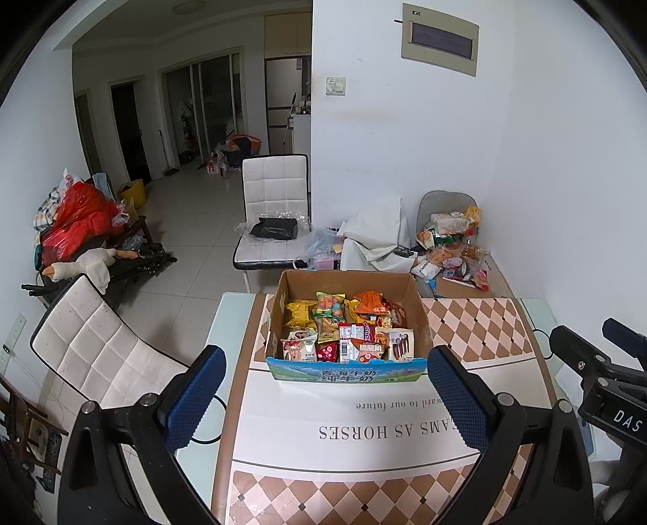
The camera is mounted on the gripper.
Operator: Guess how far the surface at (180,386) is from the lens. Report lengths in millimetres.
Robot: roughly 76 millimetres
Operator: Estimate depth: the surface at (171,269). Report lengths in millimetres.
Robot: roughly 1801 millimetres
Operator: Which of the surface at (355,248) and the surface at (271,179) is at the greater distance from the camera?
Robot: the surface at (271,179)
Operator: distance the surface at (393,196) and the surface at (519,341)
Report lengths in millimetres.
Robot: roughly 946 millimetres
